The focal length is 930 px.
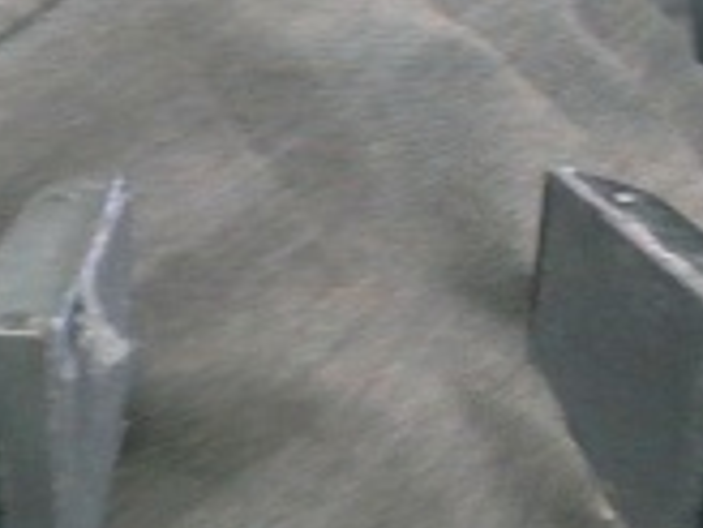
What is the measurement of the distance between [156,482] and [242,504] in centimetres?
1.1

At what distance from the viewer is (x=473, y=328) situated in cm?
14.2

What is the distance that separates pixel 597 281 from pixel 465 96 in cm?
7.8

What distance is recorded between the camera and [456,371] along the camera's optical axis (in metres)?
0.136

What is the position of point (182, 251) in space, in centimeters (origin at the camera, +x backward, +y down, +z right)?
(-12.8, -0.2, -2.4)

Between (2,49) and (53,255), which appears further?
(2,49)

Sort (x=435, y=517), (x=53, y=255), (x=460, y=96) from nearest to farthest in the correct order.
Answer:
(x=53, y=255) < (x=435, y=517) < (x=460, y=96)

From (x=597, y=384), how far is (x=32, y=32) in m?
0.093

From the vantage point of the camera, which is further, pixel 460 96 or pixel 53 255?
pixel 460 96

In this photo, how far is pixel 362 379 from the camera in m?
0.128

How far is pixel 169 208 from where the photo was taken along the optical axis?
131mm

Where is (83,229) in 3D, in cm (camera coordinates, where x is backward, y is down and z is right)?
(-8.4, -0.3, -2.5)

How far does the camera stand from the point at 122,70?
13.8 centimetres

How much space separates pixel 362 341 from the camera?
0.434ft

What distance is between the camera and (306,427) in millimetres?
121

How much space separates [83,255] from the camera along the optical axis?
0.260 ft

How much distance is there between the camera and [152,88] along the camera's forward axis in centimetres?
14.0

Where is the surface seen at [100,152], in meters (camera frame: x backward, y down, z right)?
(-0.130, -0.016, -0.036)

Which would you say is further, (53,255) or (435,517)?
(435,517)

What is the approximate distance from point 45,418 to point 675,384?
4.9 cm

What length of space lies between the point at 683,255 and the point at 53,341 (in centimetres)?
5.2

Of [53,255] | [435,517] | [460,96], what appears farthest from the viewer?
[460,96]
